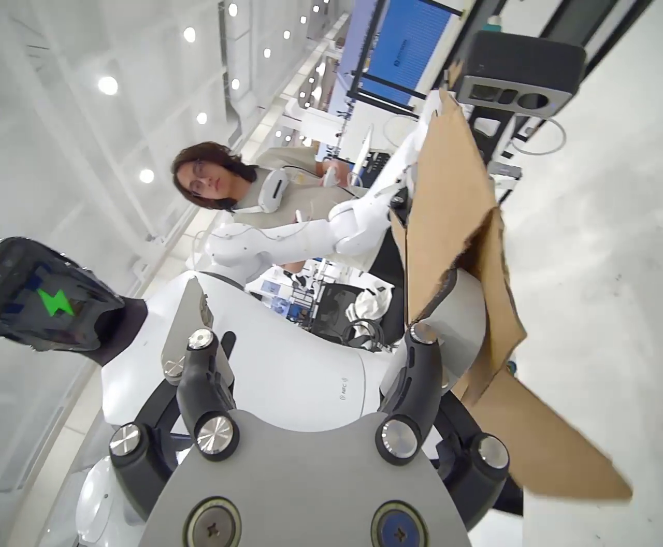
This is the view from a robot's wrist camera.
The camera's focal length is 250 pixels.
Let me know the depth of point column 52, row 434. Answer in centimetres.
324.6

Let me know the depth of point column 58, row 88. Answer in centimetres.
234.7

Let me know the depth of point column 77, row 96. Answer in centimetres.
256.4

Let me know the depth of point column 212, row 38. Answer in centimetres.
373.4

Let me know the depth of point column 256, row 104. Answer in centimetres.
508.4

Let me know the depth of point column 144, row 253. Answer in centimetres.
417.1

